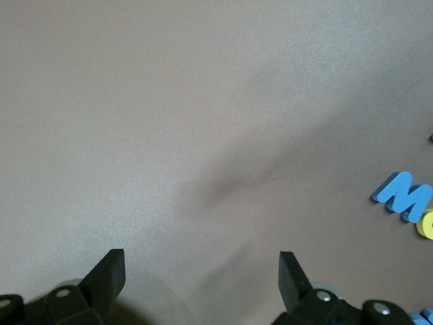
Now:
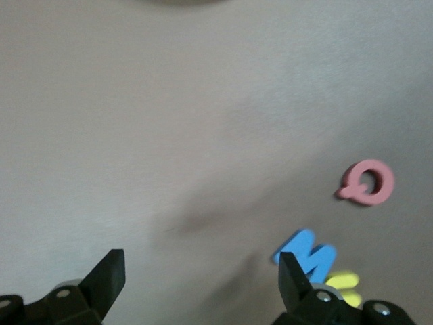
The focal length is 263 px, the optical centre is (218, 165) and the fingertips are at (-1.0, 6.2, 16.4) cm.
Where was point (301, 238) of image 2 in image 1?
[400, 179]
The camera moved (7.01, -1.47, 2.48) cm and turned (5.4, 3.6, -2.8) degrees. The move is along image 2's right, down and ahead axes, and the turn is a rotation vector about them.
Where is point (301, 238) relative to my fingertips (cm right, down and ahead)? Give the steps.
Match in image 1: (400, 179)
Lens distortion: small
Corrected for the turn = (400, 179) rotated by (-5.4, -3.6, 2.8) degrees = (377, 211)
Shift in x = 377 - 301 = 76 px
Pixels from centre = 377 - 218 = 159 px
Depth = (focal length × move right - pixels from centre × move ahead) / shift = (263 × 7.01 - 159 × 2.48) / 76 = (1843.63 - 394.32) / 76 = 1449.31 / 76 = 19.1 cm
Right of the camera = (x - centre x) × depth / focal length = (301 - 218) × 19.1 / 263 = 6.0 cm
Down from the camera = (y - centre y) × depth / focal length = (238 - 165) × 19.1 / 263 = 5.3 cm
Offset = (right, down, depth) - fingertips = (6.0, 5.3, 19.1) - (-1.0, 6.2, 16.4) = (7.0, -0.9, 2.7) cm
Would the fingertips close on that exact spot? no
